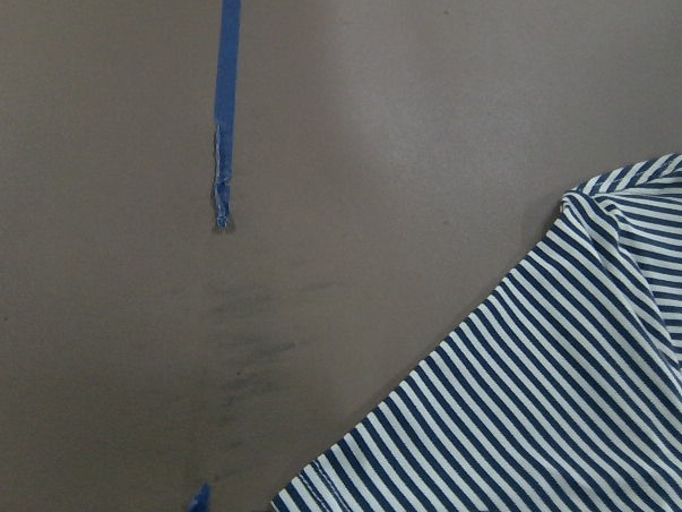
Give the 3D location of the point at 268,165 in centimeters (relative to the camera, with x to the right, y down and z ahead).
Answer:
(-3.5, -4.3, 25.1)

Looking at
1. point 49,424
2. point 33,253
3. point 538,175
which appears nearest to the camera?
point 49,424

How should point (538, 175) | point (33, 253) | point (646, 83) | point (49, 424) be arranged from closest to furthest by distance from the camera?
point (49, 424) < point (33, 253) < point (538, 175) < point (646, 83)

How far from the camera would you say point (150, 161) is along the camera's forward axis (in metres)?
0.246

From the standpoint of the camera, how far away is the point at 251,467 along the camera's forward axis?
20.0cm

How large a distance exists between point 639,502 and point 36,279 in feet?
0.854

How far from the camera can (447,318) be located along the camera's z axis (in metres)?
0.232

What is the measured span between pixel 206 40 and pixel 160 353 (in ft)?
0.545

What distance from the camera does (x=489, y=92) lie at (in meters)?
0.283

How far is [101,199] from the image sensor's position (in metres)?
0.236

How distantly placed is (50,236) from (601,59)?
11.93 inches

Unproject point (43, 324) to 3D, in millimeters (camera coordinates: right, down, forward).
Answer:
(-121, 28, 212)

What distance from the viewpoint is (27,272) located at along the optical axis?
220 mm

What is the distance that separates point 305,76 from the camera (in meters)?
0.274

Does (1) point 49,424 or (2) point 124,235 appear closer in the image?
(1) point 49,424

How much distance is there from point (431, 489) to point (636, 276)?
13.3 centimetres

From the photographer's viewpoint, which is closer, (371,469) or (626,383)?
(371,469)

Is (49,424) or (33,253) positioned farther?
(33,253)

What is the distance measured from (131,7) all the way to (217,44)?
0.053 meters

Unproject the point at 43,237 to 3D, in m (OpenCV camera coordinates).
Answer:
(-0.129, -0.008, 0.226)

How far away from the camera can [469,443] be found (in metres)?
0.212

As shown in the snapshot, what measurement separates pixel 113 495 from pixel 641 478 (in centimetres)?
20.4

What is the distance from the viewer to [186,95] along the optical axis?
0.262 meters
